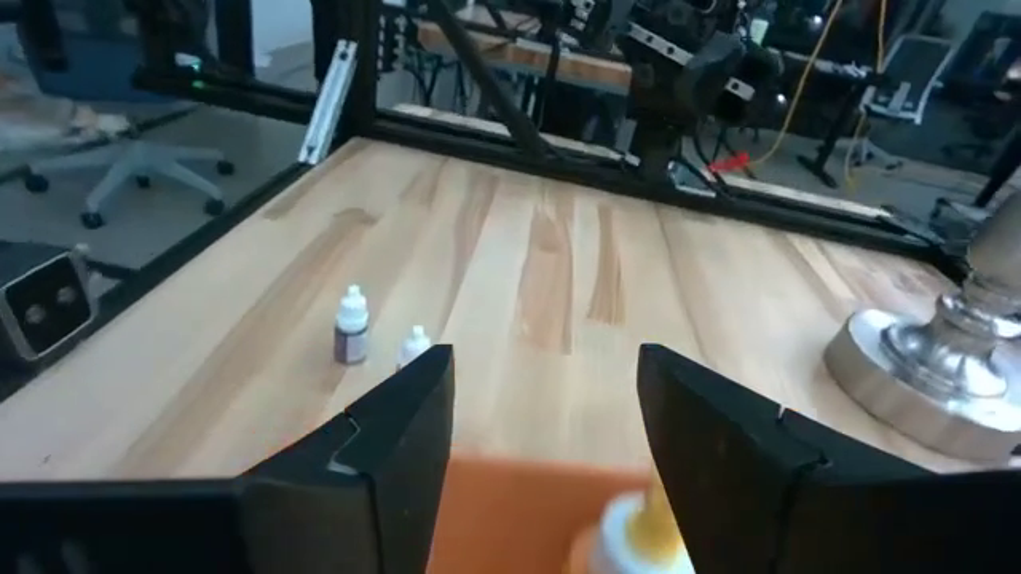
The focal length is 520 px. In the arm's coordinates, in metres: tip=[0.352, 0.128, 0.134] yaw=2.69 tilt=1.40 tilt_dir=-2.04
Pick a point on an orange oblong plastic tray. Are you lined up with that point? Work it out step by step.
Orange oblong plastic tray: at (519, 504)
Where the gripper would land if lowered straight down: below the image
Offset right in the image ≈ 0.004 m
Offset up in the image ≈ 0.031 m
Image right, in the arm's axes = (cos(yaw), sin(yaw)) = (cos(2.69), sin(2.69)) = (-0.900, 0.436)
Image up, in the arm's axes = (-sin(yaw), cos(yaw)) = (-0.436, -0.900)
Move = offset right · image right + offset up · image up = 0.004 · (-0.900, 0.436) + 0.031 · (-0.436, -0.900) = (-0.017, -0.026) m
Goal = tip + move = (0.352, 0.128) + (-0.017, -0.026) = (0.335, 0.102) m
Length of the move = √((-0.017)² + (-0.026)²) = 0.031 m
Lined up (within 0.02 m)? 0.031 ≥ 0.02, so no
